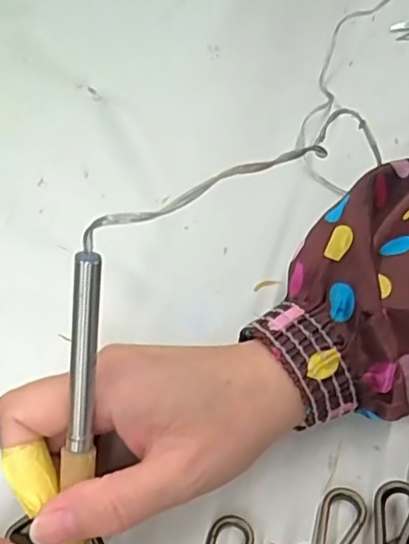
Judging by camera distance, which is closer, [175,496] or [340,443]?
[175,496]

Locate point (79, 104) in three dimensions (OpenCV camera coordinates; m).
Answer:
(-0.090, -0.121, 0.427)

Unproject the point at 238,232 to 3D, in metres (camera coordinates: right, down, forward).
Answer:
(0.021, -0.024, 0.349)

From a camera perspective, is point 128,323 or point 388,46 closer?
point 128,323

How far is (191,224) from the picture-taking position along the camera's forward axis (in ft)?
1.159

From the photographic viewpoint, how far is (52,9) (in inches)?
19.07

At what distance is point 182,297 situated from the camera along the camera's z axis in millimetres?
326

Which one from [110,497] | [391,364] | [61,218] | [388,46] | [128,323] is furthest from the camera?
[388,46]

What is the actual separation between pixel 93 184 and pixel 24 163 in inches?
1.95

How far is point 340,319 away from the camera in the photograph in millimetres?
248

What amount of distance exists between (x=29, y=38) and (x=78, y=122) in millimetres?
109

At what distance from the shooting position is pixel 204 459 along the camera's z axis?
0.215m

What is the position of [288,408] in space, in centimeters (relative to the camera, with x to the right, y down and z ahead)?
(3.4, 5.6, 23.7)

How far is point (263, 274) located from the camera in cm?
33.4

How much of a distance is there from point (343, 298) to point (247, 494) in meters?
0.098

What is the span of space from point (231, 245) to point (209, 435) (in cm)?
15.1

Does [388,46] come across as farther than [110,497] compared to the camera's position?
Yes

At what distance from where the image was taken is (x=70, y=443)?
0.207 meters

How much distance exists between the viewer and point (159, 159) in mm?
393

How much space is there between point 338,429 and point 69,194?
216 millimetres

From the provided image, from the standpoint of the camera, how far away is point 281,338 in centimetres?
24.7

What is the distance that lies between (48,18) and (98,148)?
15.6cm

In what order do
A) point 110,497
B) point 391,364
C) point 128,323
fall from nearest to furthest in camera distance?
1. point 110,497
2. point 391,364
3. point 128,323
